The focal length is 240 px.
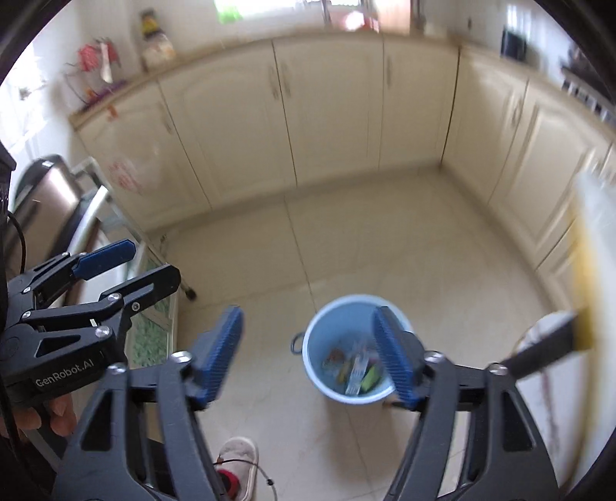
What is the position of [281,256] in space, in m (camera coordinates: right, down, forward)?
(-0.095, 0.036, 0.975)

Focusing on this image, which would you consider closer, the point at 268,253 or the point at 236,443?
the point at 236,443

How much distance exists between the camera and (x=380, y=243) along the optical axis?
3.155 feet

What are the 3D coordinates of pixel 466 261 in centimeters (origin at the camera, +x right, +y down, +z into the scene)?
(68.9, 5.9, 84.6)

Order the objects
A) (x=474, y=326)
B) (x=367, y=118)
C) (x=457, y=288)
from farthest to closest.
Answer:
(x=367, y=118)
(x=457, y=288)
(x=474, y=326)

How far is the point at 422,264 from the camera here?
0.872 m

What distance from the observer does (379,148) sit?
3.483ft

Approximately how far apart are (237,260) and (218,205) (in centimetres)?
31.2

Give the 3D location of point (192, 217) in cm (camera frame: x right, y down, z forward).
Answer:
(-56.6, -15.4, 110.3)

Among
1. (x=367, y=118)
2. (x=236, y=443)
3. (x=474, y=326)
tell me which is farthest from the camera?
(x=367, y=118)

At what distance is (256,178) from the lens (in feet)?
3.392

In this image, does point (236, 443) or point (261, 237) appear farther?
point (261, 237)

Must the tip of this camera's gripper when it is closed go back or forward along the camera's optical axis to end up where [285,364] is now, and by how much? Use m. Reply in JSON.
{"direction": "forward", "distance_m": 0.574}

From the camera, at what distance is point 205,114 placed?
0.739 m

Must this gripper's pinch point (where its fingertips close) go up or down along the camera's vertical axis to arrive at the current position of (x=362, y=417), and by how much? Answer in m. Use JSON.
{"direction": "down", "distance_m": 0.474}

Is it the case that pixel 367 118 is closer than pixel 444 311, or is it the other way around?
pixel 444 311

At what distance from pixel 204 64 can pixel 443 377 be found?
37.23 inches

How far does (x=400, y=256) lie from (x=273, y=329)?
56.8 cm

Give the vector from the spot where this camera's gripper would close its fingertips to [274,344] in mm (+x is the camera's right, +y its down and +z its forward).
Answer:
(-102, 286, 620)

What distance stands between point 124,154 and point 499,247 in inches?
68.61

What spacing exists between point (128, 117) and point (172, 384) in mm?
1012

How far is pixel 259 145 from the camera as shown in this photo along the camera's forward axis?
90.7 cm

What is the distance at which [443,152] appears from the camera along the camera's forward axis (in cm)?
113.4

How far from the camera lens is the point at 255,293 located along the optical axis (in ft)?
2.881

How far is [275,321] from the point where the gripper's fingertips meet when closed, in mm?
715

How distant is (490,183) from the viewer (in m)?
0.846

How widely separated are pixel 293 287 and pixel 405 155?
2.954 feet
